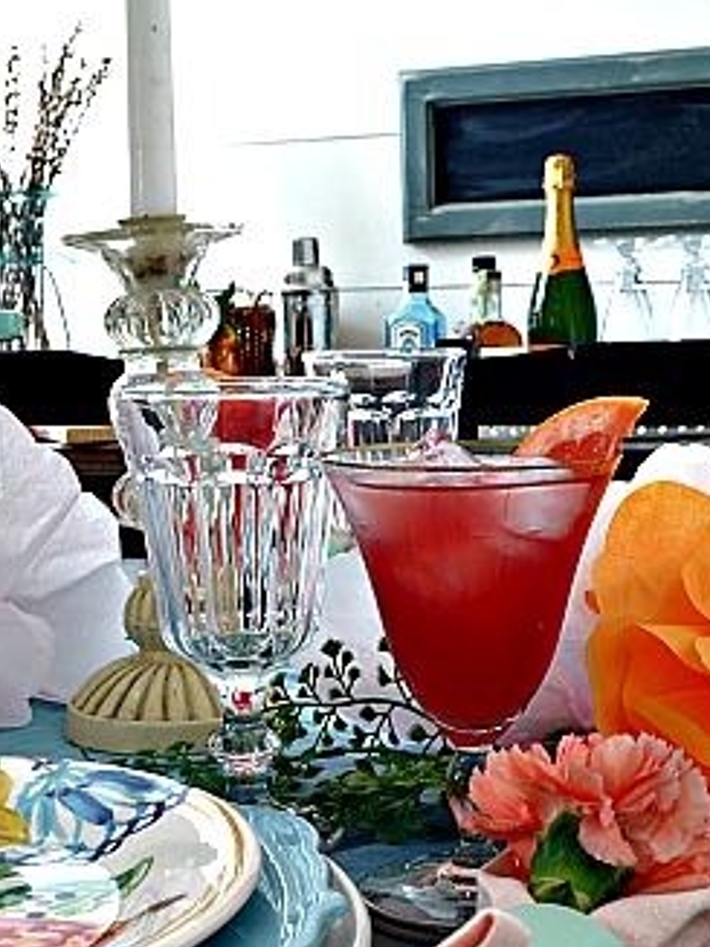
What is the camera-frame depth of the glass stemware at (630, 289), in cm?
299.4
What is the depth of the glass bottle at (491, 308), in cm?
310.5
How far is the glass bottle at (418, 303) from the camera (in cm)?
309.6
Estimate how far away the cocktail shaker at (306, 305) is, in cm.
321.1
